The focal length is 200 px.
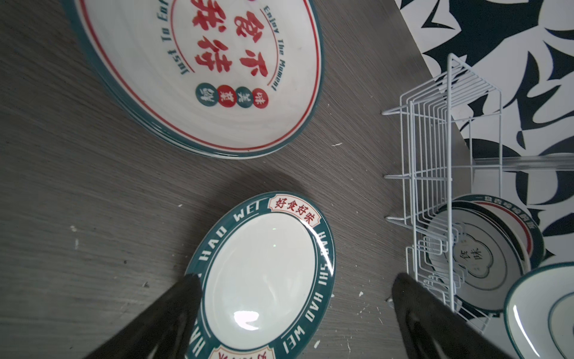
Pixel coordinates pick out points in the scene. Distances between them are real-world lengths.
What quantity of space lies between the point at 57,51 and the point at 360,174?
35.2cm

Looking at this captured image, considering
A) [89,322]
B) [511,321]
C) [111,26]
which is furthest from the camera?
[511,321]

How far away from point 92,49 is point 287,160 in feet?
0.60

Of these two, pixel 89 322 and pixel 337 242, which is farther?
pixel 337 242

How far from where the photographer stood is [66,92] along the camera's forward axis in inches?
5.60

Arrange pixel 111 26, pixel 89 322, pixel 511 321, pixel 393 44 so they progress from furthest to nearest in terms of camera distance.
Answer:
pixel 393 44 → pixel 511 321 → pixel 89 322 → pixel 111 26

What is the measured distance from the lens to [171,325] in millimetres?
77

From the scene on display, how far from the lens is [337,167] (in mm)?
307

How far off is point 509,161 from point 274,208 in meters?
0.92

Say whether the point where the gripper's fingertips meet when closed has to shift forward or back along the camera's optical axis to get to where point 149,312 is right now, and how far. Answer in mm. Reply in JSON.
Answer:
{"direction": "back", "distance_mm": 26}

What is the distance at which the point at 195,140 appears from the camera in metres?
0.15

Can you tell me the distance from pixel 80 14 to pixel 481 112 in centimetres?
83.4

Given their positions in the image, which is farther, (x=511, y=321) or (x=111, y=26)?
(x=511, y=321)

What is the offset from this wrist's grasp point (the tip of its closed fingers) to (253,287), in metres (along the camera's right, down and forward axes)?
(-0.039, 0.057, 0.105)

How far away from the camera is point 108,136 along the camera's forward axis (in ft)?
0.51

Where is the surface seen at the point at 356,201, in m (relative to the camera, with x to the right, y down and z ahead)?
(0.106, 0.044, 0.333)

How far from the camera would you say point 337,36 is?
307mm

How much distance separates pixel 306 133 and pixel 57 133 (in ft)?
0.75

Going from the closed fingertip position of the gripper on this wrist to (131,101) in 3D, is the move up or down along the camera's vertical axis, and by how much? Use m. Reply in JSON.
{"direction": "up", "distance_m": 0.092}

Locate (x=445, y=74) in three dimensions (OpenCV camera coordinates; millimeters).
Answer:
(408, -246, 536)

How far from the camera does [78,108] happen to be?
0.15 m

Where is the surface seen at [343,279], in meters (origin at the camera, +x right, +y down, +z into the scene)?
(0.080, 0.155, 0.312)

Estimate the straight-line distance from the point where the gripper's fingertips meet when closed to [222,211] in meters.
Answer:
0.13

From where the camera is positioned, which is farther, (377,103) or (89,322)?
(377,103)

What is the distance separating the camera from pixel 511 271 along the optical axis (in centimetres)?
34.6

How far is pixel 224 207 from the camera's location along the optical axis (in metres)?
0.20

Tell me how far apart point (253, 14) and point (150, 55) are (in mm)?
101
